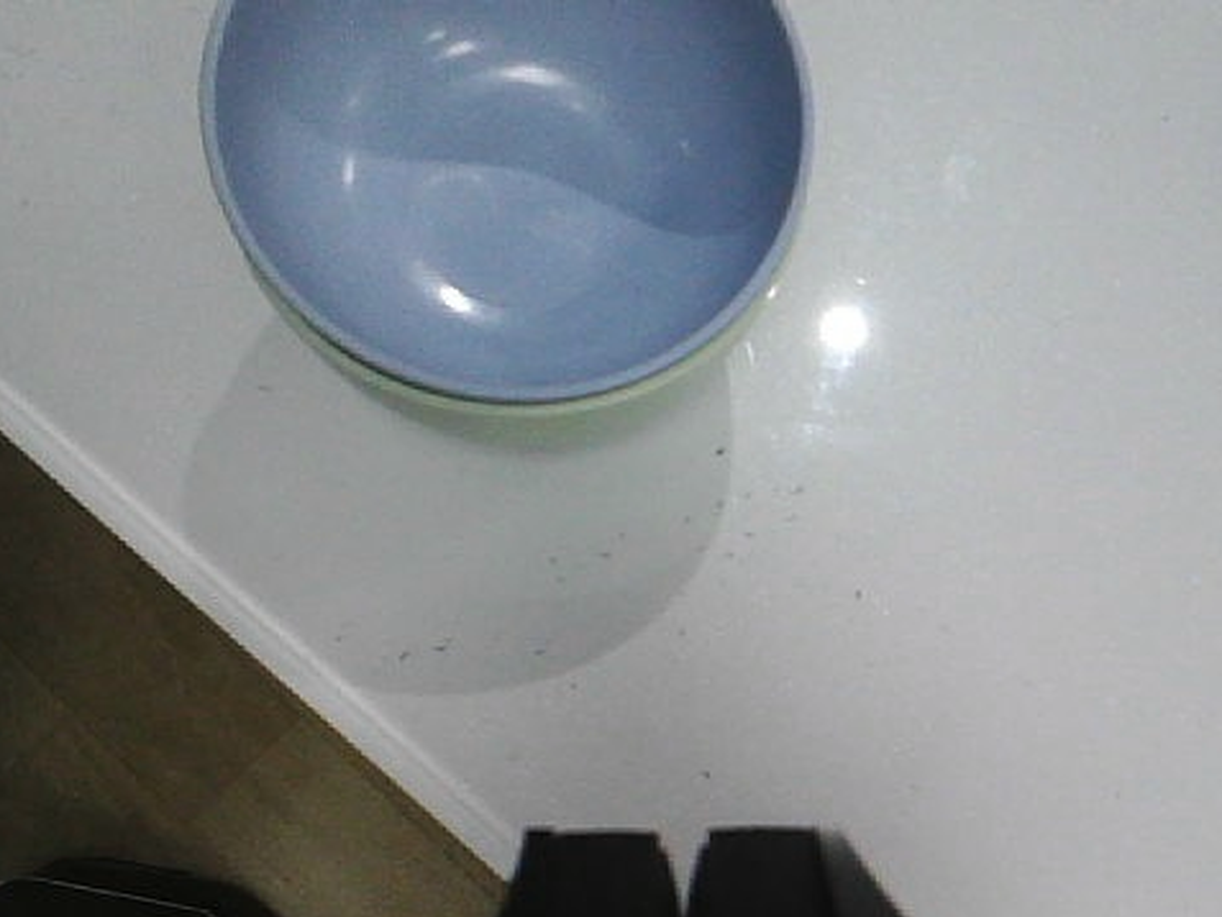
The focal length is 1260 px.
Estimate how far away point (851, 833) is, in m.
0.305
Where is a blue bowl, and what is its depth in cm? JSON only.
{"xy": [518, 203], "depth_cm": 33.7}
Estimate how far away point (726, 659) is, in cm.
31.8
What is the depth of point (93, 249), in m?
0.352
